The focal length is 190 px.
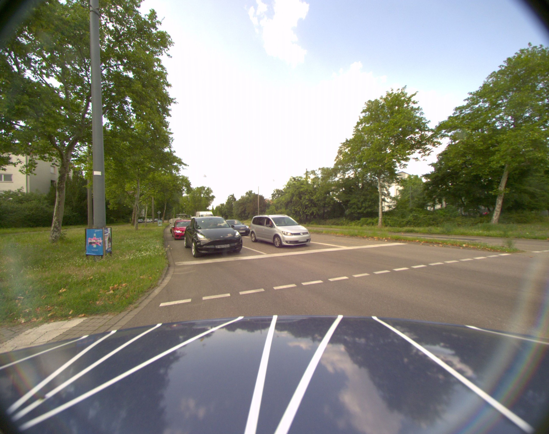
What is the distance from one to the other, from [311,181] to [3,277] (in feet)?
98.0

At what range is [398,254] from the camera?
311 inches

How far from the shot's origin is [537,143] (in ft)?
40.1

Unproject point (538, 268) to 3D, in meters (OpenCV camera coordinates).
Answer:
(7.57, 1.43, 5.54)

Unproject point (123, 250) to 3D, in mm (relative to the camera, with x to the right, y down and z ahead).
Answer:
(-7120, 1463, 9022)

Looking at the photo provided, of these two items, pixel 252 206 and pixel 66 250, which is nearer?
pixel 66 250

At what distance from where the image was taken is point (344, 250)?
886 cm

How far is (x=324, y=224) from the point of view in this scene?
30899mm

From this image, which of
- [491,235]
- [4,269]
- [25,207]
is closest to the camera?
[4,269]

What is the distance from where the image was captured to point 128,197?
100 ft

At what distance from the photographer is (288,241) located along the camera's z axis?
8.84 m

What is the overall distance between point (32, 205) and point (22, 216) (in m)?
2.72

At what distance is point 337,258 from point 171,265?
20.3ft

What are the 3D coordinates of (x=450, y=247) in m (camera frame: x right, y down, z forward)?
(7.72, 1.24, 8.51)

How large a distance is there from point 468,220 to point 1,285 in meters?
32.0

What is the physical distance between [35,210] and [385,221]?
47.4m

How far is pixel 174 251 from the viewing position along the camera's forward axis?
32.4 feet

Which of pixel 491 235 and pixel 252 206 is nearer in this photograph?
pixel 491 235

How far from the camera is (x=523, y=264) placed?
237 inches

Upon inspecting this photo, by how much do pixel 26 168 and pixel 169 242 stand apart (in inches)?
374

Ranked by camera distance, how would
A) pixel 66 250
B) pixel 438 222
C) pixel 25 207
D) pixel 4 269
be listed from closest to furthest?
1. pixel 4 269
2. pixel 66 250
3. pixel 438 222
4. pixel 25 207

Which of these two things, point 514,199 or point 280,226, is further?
point 514,199

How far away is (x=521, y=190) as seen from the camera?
25680 millimetres
